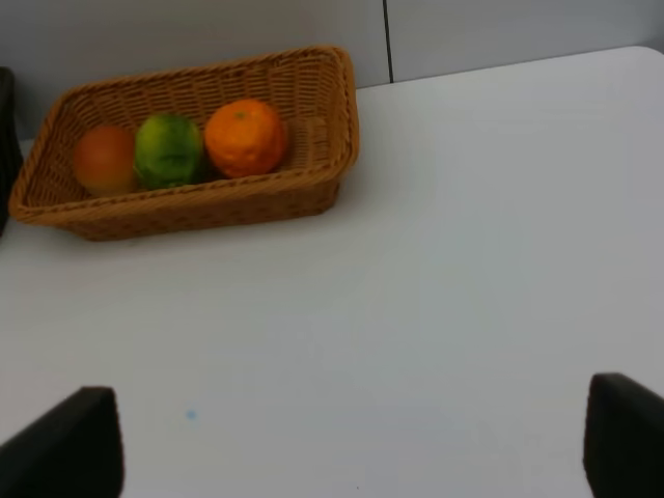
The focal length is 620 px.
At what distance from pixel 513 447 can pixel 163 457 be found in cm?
22.2

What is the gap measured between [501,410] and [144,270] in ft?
1.022

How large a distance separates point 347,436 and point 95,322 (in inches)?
9.08

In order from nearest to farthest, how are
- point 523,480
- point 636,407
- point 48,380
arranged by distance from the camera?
1. point 636,407
2. point 523,480
3. point 48,380

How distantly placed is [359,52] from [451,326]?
324mm

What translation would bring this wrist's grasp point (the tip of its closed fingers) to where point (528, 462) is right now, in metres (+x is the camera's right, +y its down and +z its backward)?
(0.112, 0.092, -0.252)

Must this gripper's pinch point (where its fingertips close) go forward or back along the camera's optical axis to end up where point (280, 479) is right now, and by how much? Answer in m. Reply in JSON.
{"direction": "forward", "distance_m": 0.269}

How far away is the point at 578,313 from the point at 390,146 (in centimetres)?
24.4

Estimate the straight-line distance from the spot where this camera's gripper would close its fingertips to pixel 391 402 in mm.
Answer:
302

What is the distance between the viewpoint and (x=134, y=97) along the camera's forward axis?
0.617 meters

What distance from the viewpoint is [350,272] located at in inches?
19.51

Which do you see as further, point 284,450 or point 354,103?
point 354,103

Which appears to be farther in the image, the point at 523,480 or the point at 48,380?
the point at 48,380

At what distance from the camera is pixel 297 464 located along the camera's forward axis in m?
0.393

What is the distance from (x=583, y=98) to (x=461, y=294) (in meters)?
0.266

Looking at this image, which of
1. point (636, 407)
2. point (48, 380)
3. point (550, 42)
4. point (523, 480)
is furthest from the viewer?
point (550, 42)

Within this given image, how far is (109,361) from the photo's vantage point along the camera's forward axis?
473 mm

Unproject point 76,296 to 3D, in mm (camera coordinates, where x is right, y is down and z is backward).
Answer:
(-212, 36, -526)

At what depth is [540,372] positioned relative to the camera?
1.344ft

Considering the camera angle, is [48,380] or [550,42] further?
[550,42]

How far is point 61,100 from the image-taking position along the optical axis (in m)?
0.603

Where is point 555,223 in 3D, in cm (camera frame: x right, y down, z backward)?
(17.8, -2.3, -49.6)

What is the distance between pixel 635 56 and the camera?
631 millimetres

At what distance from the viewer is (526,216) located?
507mm

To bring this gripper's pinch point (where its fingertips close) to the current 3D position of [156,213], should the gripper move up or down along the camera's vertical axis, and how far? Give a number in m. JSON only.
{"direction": "up", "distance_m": 0.063}

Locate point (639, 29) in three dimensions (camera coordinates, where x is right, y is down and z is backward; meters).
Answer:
(0.312, -0.225, -0.636)

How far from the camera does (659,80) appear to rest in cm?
59.9
